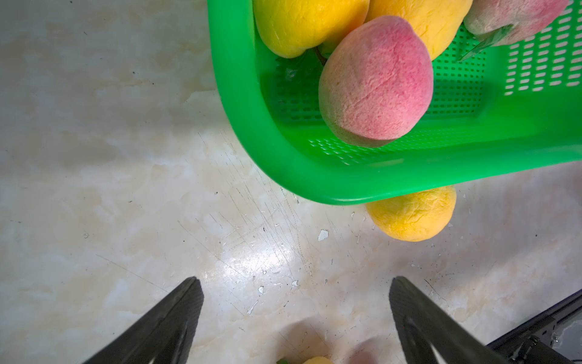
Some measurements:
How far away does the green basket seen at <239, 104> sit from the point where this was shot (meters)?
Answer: About 0.08 metres.
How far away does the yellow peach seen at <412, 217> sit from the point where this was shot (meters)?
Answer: About 0.17 metres.
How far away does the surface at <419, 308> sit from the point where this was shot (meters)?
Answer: About 0.07 metres.
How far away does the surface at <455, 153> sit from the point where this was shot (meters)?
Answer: About 0.13 metres.
